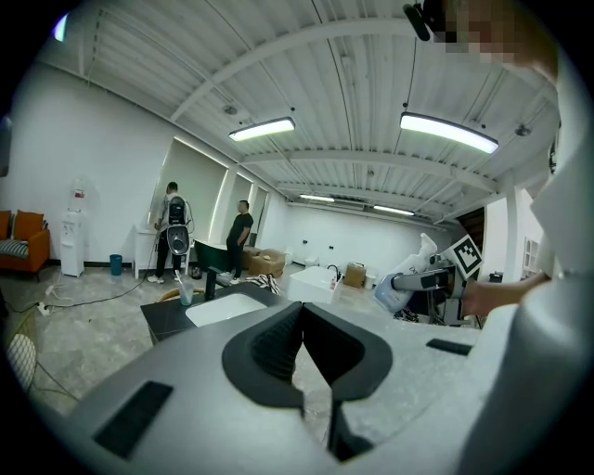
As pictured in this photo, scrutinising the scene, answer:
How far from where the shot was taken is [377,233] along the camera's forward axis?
4390 mm

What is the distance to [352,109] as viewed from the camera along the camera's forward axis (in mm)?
1289

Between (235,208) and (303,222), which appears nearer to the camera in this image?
(235,208)

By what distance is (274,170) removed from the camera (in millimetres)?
3643

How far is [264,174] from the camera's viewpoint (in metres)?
3.90

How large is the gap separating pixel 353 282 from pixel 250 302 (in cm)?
393.2

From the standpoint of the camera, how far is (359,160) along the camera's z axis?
2031mm

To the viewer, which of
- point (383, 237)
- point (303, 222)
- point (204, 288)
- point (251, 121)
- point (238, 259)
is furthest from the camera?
point (303, 222)

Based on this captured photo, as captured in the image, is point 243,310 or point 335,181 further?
point 335,181

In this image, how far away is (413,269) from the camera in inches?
8.35

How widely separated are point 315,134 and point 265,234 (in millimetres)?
3589

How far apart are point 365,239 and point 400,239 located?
122.9 centimetres

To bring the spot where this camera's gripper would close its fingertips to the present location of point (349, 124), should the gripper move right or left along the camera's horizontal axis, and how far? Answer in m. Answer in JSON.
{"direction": "right", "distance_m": 0.680}

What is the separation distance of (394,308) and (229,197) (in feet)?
12.53

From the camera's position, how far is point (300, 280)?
6.739 ft

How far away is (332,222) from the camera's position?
16.035 feet

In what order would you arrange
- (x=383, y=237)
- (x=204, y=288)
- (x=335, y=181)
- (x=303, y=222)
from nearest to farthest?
(x=204, y=288)
(x=335, y=181)
(x=383, y=237)
(x=303, y=222)

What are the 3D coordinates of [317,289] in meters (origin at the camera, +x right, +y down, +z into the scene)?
(0.278, 0.784, 1.958)

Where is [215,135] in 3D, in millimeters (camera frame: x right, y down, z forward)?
(-1702, -2064, 2264)

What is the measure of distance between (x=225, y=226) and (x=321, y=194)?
3.11m

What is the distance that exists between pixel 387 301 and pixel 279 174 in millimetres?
4245

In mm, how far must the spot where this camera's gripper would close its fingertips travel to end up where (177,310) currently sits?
766

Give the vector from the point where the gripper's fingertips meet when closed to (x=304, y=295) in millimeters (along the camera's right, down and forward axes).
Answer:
(83, 839, 1901)

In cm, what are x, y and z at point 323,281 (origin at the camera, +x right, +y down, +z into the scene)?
(41.4, 76.4, 227.5)

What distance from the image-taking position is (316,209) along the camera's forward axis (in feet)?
16.62

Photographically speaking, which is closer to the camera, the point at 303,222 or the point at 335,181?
the point at 335,181

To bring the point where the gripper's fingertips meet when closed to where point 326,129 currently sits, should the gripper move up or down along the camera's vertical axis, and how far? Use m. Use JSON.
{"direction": "up", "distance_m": 1.638}
